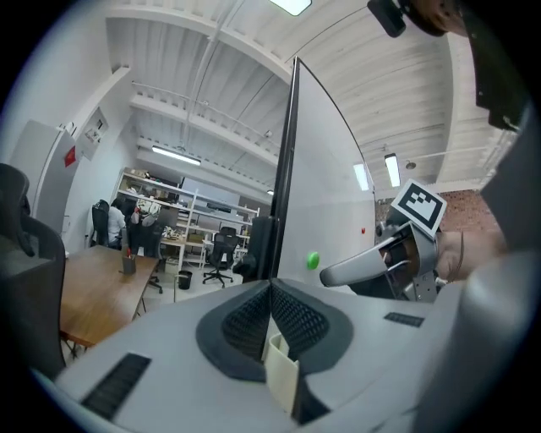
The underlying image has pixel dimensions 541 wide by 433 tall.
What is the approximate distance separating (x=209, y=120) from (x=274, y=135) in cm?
140.8

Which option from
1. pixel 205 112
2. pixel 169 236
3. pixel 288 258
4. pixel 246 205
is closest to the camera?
pixel 288 258

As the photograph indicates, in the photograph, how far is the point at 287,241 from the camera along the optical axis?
202mm

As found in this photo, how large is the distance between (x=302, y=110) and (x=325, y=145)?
0.121 meters

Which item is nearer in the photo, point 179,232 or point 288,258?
point 288,258

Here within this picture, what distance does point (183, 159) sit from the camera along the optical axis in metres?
2.794

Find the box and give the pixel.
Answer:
(282, 378)

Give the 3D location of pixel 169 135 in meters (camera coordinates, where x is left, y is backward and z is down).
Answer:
(2.726, -2.528, -2.092)

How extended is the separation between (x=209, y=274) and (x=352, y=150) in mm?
3412

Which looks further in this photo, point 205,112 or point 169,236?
point 169,236

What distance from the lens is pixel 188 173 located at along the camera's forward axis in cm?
380.3

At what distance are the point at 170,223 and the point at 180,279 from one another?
1.528m

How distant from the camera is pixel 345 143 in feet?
1.609

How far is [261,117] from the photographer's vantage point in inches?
79.46

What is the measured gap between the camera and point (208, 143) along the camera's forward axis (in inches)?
114.47

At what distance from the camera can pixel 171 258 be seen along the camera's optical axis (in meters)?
2.559

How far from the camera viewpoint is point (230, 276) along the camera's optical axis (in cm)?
296.5

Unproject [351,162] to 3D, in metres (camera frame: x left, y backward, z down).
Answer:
(-0.369, -0.518, -0.241)
